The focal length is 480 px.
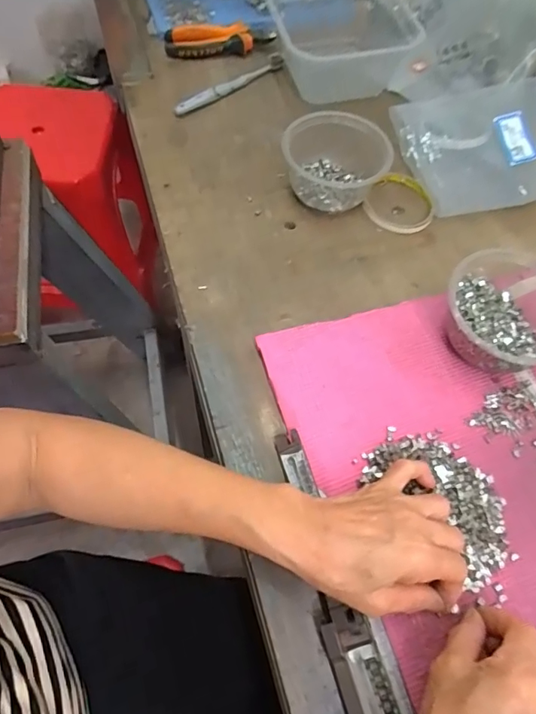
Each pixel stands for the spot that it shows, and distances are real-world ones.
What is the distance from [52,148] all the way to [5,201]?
468 millimetres

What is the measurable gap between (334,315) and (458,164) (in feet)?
0.864

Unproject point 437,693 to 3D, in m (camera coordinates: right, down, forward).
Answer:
(0.099, 0.195, 0.285)

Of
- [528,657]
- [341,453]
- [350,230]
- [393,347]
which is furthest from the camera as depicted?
[350,230]

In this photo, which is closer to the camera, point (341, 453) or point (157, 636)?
point (341, 453)

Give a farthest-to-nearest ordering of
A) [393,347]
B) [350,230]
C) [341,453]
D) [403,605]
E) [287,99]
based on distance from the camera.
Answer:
1. [287,99]
2. [350,230]
3. [393,347]
4. [341,453]
5. [403,605]

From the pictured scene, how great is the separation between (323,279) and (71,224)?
454 millimetres

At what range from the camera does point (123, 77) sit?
0.615 metres

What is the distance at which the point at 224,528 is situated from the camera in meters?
0.326

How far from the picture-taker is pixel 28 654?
396mm

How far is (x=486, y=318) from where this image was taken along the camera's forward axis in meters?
0.422

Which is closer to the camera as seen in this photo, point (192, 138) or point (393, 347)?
point (393, 347)

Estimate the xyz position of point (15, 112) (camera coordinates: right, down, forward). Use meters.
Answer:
(-0.483, -0.467, 0.915)

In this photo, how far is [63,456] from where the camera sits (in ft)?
1.084

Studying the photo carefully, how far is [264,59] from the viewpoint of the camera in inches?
25.65

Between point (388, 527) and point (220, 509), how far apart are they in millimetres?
111

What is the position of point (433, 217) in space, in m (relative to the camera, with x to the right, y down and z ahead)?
(0.185, -0.155, 0.538)

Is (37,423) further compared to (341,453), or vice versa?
(341,453)

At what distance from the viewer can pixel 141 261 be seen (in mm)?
1151

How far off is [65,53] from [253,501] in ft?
4.952

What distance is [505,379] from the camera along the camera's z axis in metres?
0.444

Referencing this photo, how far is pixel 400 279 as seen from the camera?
0.505 metres

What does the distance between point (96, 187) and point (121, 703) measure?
805 millimetres
